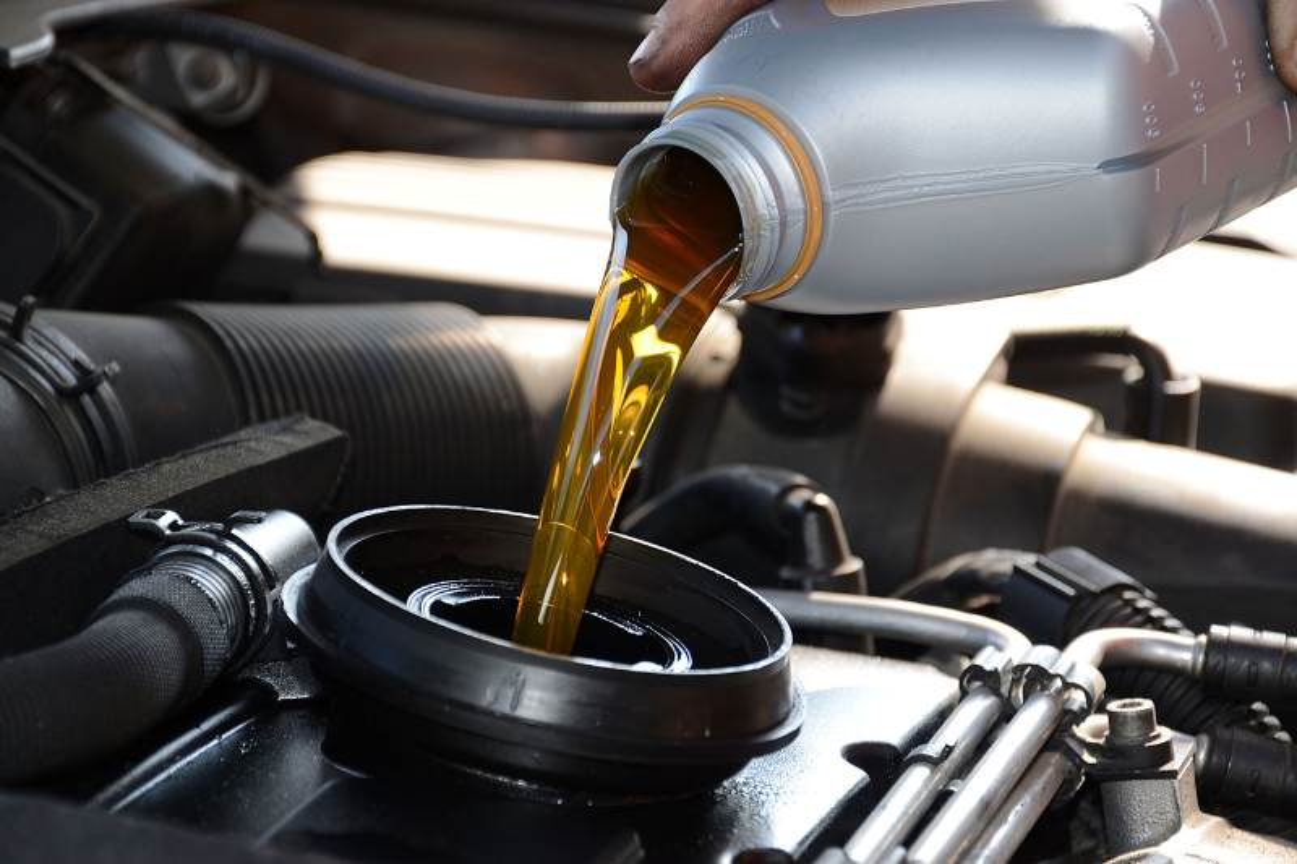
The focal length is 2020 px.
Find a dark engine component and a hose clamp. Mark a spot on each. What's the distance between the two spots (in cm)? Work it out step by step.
Dark engine component: at (539, 707), depth: about 41.2 cm
Hose clamp: at (239, 555), depth: about 46.5 cm
Difference in the image plane: about 7.7 cm
Depth difference = 46.5 - 41.2 = 5.3 cm
Straight-line distance = sqrt(difference in the image plane^2 + depth difference^2) = sqrt(7.7^2 + 5.3^2) = 9.3 cm
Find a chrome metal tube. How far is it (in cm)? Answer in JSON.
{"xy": [895, 621], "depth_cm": 53.9}
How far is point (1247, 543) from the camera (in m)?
0.644
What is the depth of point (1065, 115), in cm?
45.3
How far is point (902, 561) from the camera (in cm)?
67.3
